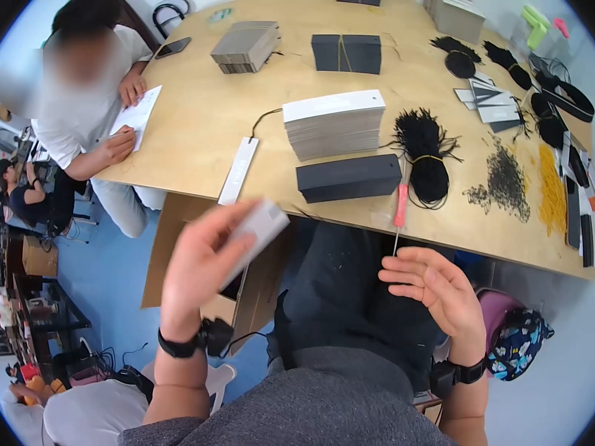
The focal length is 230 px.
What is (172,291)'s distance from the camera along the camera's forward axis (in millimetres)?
191

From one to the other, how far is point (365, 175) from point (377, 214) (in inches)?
3.41

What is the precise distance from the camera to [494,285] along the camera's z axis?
77.3cm

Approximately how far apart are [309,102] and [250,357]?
1.14m

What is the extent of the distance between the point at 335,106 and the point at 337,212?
151mm

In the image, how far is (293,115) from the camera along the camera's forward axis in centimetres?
25.4

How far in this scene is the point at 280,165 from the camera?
0.35 meters

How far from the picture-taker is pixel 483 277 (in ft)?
2.52

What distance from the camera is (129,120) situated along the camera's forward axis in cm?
46.6

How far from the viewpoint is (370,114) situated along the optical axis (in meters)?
0.25

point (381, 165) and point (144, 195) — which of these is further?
point (144, 195)

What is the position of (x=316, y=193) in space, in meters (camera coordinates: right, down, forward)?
(0.025, -0.040, 0.305)

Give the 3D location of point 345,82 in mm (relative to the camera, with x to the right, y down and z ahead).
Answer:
(92, -270, 371)

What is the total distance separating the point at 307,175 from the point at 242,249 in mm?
113

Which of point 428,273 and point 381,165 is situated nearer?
point 428,273

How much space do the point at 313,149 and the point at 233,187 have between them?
0.472 ft

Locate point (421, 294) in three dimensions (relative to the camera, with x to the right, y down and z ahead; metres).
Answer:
(0.166, 0.095, 0.263)

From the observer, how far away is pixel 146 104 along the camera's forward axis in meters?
0.46

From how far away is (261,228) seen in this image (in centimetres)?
24.4

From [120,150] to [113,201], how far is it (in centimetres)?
54.0
